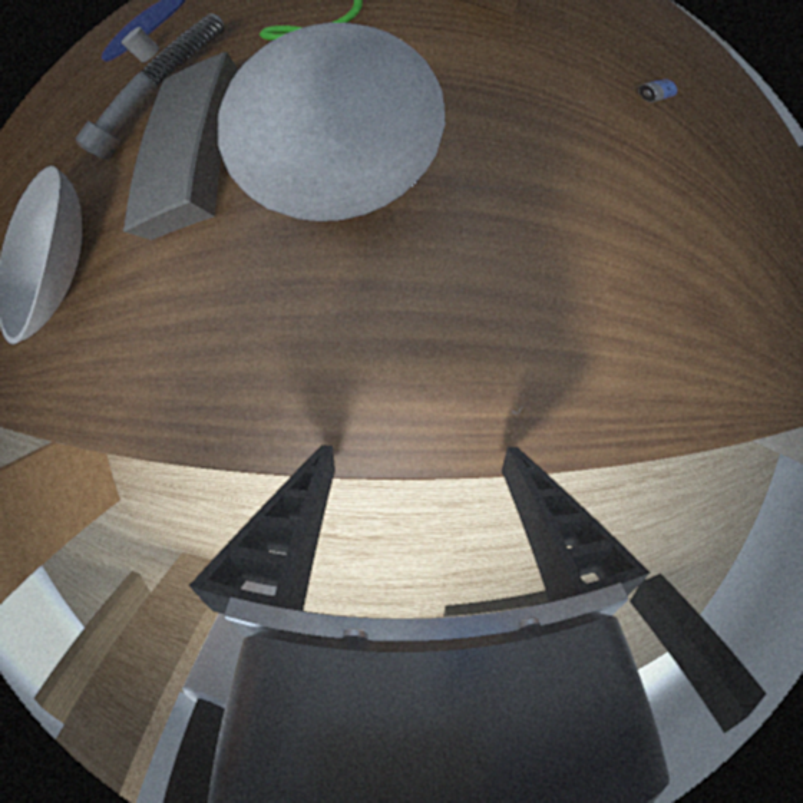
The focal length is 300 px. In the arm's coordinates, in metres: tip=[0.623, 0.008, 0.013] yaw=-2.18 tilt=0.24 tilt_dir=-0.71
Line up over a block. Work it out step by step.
Block: at (189, 161)
Spot straight below the gripper: (419, 451)
Gap right in the image ≈ -0.091 m
Gap up in the image ≈ 0.118 m
Image right, in the arm's axes = (cos(yaw), sin(yaw)) = (cos(-2.18), sin(-2.18)) = (-0.572, -0.820)
Image up, in the arm's axes = (-sin(yaw), cos(yaw)) = (0.820, -0.572)
Move = gap right · image right + gap up · image up = -0.091 · (-0.572, -0.820) + 0.118 · (0.820, -0.572) = (0.149, 0.007) m
Goal = tip + move = (0.623, 0.008) + (0.149, 0.007) = (0.772, 0.015) m
Length of the move = √(0.149² + 0.007²) = 0.149 m
Lined up before moving (within 0.02 m)? 0.149 ≥ 0.02, so no
